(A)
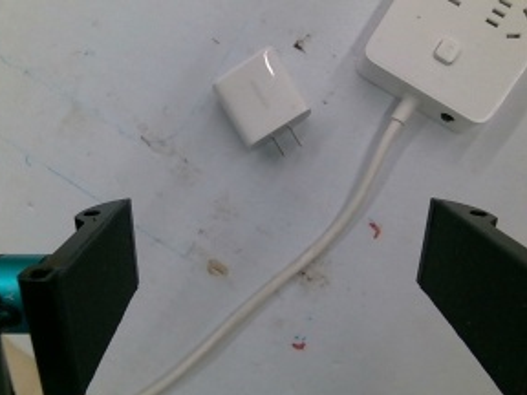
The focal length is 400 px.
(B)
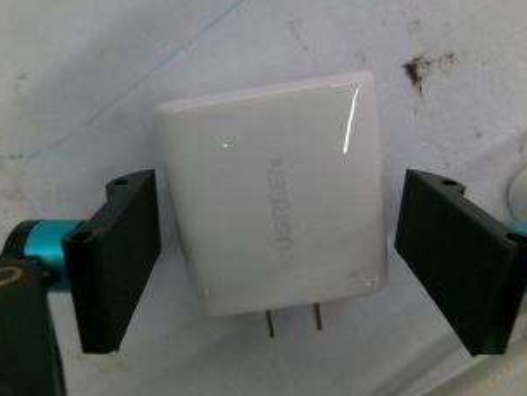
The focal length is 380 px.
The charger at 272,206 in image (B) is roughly 45 mm across.
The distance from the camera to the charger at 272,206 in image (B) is 78 mm.
